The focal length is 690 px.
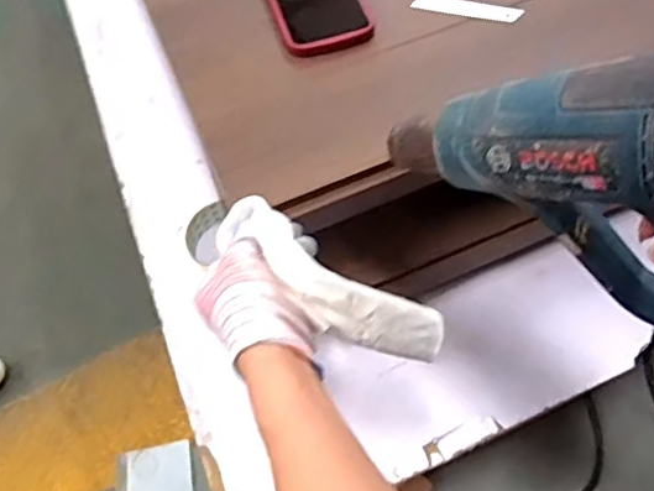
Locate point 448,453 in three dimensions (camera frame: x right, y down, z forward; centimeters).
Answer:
(11.7, 19.5, 68.0)

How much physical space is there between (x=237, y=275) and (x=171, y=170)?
0.414m

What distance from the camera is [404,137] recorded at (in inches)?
17.64

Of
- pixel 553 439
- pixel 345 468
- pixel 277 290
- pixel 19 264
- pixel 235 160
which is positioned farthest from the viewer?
pixel 19 264

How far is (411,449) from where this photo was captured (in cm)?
67.7

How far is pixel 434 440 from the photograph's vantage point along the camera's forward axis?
682 mm

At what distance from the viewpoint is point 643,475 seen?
0.837 meters

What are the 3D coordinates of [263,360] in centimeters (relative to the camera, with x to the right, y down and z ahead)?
(-3.7, 6.8, 42.9)

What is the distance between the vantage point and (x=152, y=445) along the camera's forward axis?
877 millimetres

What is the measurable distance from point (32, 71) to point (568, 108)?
1071 millimetres

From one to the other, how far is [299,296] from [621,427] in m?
0.560

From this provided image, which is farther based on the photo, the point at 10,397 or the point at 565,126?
the point at 10,397

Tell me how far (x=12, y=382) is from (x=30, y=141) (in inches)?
16.55

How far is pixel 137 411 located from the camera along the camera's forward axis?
35.04 inches

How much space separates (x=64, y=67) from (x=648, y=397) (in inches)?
40.88

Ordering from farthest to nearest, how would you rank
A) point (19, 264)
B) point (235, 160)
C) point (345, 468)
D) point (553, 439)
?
point (19, 264)
point (553, 439)
point (235, 160)
point (345, 468)

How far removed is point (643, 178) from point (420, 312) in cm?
21.8

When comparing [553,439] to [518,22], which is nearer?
[518,22]

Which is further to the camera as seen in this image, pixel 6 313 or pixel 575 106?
pixel 6 313

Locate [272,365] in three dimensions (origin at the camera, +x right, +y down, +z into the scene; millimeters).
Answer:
(-32, 70, 426)

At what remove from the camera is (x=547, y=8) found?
2.039 feet

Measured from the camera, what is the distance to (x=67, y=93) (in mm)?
1186

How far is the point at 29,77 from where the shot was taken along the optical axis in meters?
1.170
